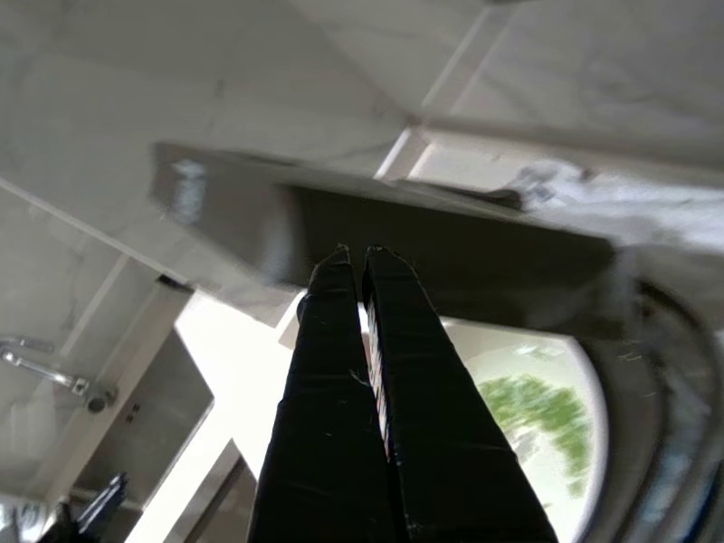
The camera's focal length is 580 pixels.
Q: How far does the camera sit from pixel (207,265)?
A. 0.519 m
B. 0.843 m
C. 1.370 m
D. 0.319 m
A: B. 0.843 m
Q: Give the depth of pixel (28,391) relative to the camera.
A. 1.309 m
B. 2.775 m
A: A. 1.309 m
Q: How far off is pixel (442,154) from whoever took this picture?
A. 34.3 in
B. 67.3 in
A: A. 34.3 in
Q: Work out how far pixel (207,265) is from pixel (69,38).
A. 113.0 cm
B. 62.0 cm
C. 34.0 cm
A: C. 34.0 cm
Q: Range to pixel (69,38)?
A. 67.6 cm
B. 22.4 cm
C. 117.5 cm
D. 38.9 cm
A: A. 67.6 cm
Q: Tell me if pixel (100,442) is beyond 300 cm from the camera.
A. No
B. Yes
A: A. No
